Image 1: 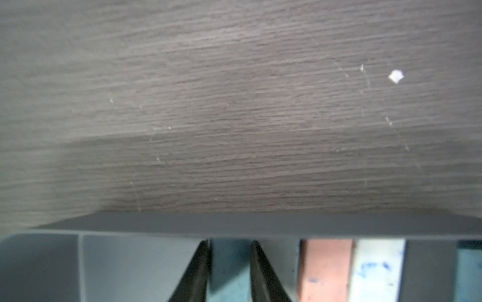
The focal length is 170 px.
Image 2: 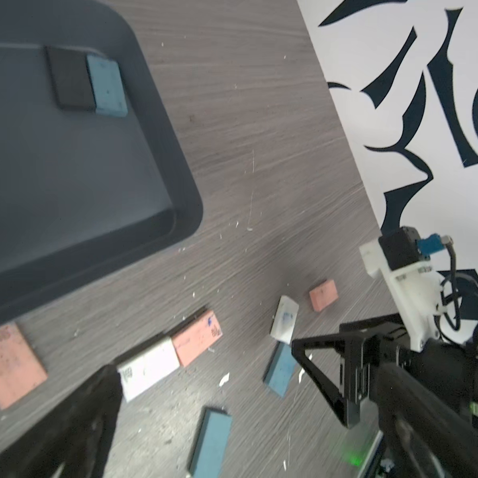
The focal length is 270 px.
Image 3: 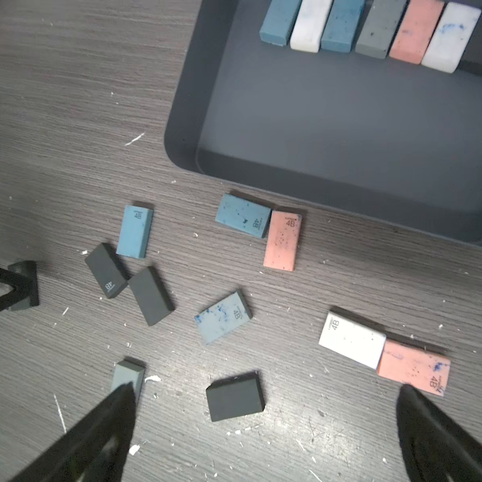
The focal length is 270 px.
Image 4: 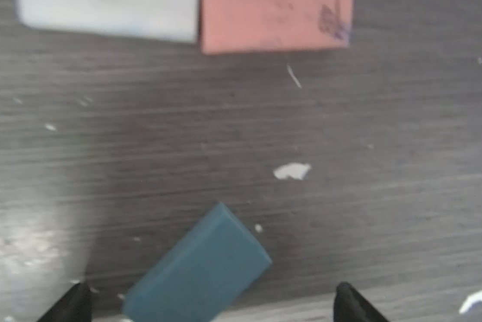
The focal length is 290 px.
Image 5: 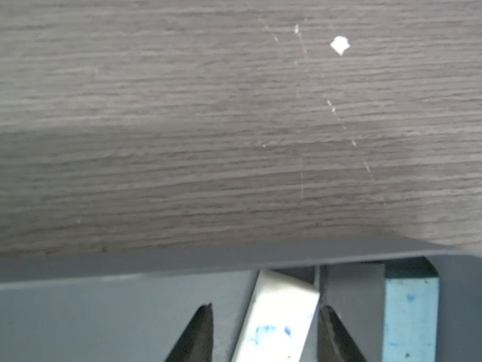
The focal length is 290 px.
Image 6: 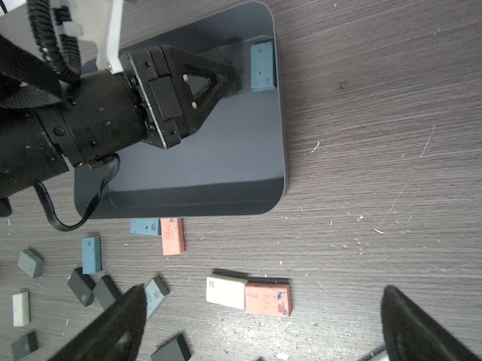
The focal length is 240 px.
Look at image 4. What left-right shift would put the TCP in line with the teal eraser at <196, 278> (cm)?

0.8 centimetres left

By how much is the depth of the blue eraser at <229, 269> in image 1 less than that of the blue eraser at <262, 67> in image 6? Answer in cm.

16.7 centimetres

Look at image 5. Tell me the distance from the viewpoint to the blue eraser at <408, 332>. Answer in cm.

11.6 centimetres

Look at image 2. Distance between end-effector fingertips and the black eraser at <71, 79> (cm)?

24.2 centimetres

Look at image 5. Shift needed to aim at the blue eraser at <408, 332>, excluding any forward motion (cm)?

5.4 centimetres right, then 2.4 centimetres down

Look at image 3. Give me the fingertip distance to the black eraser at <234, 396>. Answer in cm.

14.4 centimetres

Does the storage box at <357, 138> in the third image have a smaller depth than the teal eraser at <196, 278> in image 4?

no

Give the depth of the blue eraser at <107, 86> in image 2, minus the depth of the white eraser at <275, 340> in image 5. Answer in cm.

12.2 centimetres

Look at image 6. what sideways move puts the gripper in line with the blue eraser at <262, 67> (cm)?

1.0 centimetres left

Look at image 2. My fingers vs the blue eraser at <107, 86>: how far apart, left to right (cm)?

11.6 centimetres left

